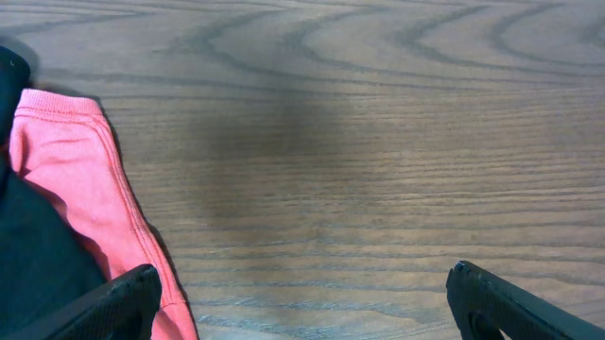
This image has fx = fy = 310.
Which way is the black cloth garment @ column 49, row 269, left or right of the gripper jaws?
left
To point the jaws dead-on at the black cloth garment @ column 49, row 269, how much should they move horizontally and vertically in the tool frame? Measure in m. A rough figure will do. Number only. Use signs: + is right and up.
-0.17, -0.07
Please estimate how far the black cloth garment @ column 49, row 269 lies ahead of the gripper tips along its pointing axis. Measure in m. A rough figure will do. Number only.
0.08
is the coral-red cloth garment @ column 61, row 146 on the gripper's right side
No.
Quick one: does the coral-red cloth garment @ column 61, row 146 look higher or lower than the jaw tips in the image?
Higher.
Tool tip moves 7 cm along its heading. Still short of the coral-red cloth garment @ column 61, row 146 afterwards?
Yes.
